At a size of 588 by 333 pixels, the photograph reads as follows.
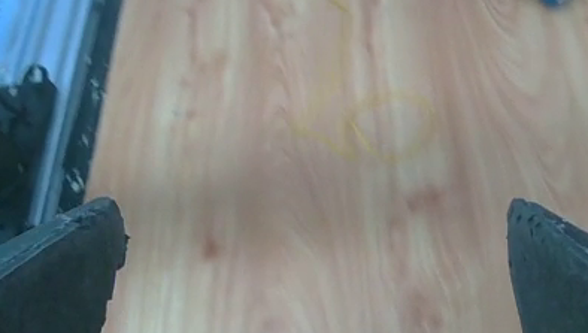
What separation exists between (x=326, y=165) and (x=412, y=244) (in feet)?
0.32

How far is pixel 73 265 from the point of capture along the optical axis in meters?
0.12

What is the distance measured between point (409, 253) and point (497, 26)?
220 millimetres

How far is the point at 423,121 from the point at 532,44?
0.385ft

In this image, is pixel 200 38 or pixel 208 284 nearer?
pixel 208 284

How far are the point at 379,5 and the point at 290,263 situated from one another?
0.26 metres

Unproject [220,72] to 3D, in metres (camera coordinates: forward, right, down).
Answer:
(0.587, -0.066, -0.086)

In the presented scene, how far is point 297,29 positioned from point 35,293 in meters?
0.51

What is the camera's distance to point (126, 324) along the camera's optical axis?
0.49 m

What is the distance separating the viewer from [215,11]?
626mm

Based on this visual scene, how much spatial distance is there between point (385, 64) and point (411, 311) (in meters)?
0.21

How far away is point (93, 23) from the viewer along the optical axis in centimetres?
66.5

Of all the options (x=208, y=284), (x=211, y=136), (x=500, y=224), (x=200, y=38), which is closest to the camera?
(x=500, y=224)

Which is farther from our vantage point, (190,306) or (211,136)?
(211,136)

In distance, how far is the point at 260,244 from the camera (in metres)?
0.49

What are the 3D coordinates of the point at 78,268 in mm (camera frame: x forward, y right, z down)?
(126, -41, 19)

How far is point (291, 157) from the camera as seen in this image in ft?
1.72

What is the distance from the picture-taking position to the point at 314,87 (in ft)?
1.81

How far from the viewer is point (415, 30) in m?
0.56

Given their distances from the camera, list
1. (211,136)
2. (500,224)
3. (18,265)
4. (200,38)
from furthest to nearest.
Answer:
(200,38)
(211,136)
(500,224)
(18,265)

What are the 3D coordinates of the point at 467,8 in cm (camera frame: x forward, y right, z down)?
(55.5, 15.5, -14.1)

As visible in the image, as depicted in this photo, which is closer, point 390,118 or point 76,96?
point 390,118

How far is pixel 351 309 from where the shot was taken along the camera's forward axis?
45.2 centimetres
